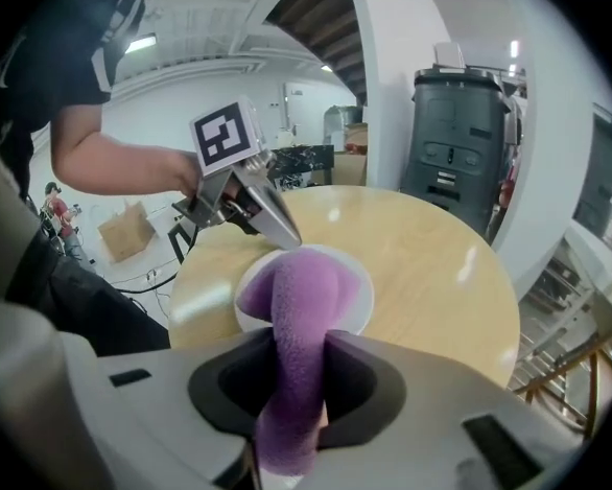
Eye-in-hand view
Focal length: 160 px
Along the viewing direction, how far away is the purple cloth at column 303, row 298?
About 3.5 inches.
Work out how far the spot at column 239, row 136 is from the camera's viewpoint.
About 5.1 inches.
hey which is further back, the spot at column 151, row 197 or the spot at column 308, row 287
The spot at column 151, row 197.
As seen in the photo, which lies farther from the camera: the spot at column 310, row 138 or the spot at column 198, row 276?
The spot at column 310, row 138.
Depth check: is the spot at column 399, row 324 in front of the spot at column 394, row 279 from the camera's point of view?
Yes.
